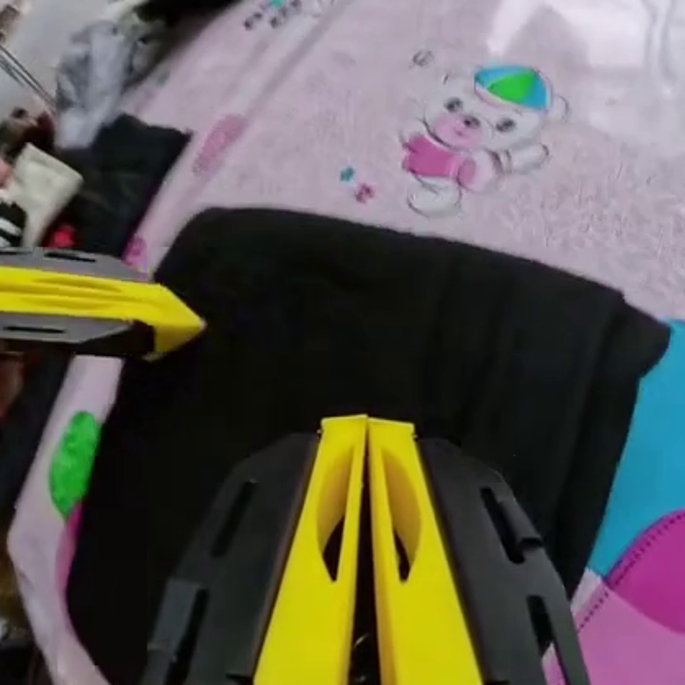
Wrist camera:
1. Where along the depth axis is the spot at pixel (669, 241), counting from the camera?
20.5 cm.
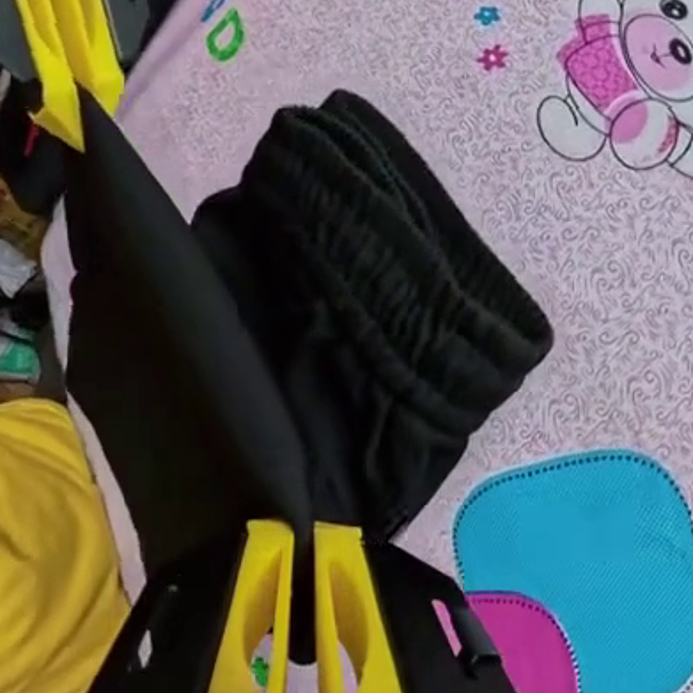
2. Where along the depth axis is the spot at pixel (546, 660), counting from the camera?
21.1 cm.
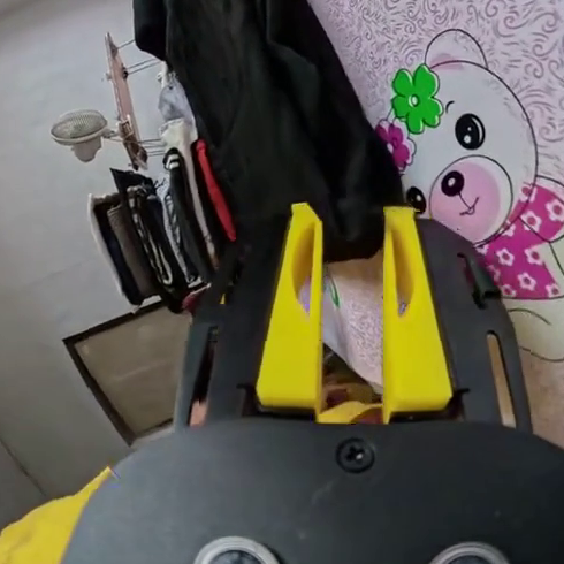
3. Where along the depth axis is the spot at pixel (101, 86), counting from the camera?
174.9 cm.
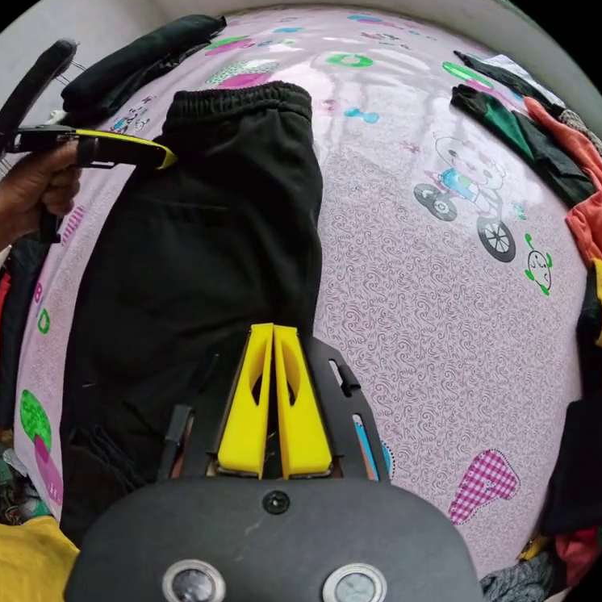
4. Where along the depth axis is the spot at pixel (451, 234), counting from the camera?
19.6 cm.
